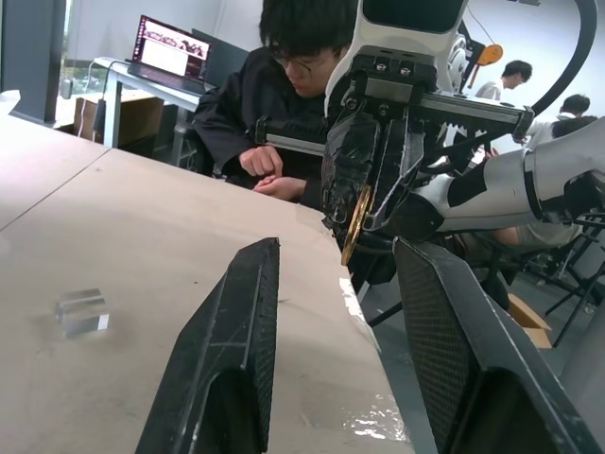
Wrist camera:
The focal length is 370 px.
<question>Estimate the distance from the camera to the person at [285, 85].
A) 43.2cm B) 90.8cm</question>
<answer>B) 90.8cm</answer>
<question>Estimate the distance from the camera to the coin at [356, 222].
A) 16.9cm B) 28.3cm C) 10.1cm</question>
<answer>C) 10.1cm</answer>
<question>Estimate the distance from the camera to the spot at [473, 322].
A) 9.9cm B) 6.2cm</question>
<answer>B) 6.2cm</answer>
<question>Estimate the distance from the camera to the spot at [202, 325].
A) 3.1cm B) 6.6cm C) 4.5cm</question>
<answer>B) 6.6cm</answer>
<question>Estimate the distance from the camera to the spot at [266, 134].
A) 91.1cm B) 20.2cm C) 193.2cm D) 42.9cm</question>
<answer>B) 20.2cm</answer>
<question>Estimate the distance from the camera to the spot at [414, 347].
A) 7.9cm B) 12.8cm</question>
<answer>A) 7.9cm</answer>
